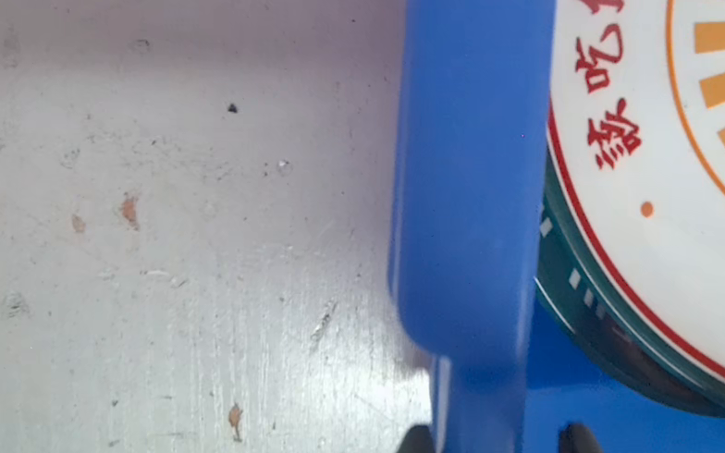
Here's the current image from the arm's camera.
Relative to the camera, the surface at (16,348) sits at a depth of 19 centimeters.
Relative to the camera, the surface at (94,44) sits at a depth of 17 centimeters.
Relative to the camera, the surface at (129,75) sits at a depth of 17 centimeters.
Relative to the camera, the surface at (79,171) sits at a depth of 18 centimeters.
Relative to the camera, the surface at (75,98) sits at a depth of 17 centimeters.
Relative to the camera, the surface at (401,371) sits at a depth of 20 centimeters.
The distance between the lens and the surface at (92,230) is 18 centimeters.
